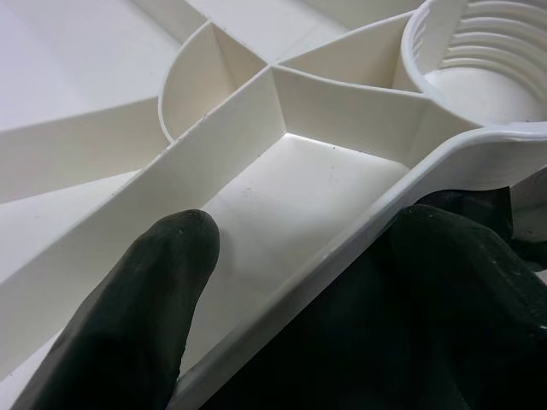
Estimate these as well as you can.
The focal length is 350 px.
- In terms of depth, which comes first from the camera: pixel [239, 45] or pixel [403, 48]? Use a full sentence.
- Between pixel [239, 45] and pixel [403, 48], the one that comes first in depth is pixel [403, 48].
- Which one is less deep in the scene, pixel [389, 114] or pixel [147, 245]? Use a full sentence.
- Between pixel [389, 114] and pixel [147, 245], the one more in the foreground is pixel [147, 245].
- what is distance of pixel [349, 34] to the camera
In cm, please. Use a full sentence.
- In this image, the depth of pixel [349, 34] is roughly 10.7 centimeters.
